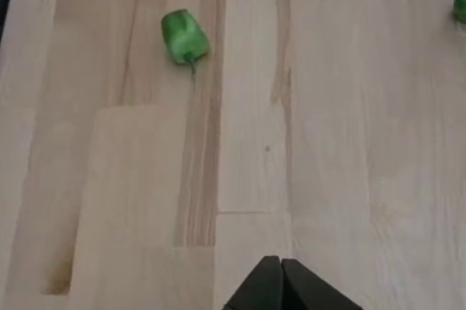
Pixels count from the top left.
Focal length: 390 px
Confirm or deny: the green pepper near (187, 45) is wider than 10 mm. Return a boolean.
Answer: True
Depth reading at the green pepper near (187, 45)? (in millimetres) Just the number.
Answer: 262
